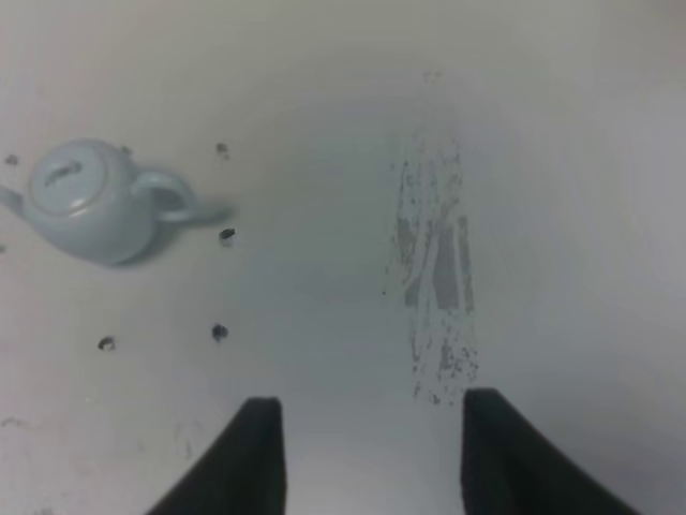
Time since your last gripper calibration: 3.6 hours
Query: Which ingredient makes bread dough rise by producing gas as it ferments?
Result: Yeast
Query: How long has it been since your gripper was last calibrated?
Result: 3.6 hours
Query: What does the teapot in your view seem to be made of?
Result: Ceramic or plastic
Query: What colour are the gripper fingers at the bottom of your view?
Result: They are dark grey or black.
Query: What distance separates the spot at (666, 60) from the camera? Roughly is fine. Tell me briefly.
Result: Close to 451 mm.
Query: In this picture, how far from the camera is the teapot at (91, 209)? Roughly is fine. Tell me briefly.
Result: 373 mm from the camera.
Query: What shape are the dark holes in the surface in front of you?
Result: Small and round
